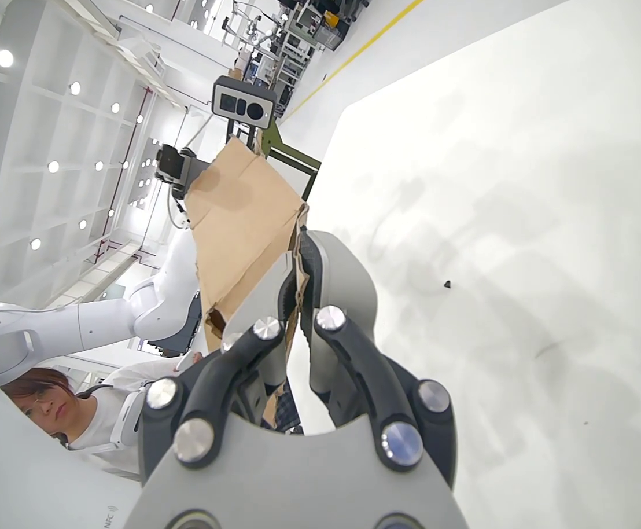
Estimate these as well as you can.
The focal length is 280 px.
Is pixel (584, 175) at less than 40 cm from the camera? (yes/no)
yes
Is pixel (402, 58) at less than 300 cm from the camera? (yes/no)
yes
Is pixel (344, 166) at less than 30 cm from the camera? (yes/no)
no
Is pixel (134, 366) at less than 50 cm from the camera? (yes/no)
no
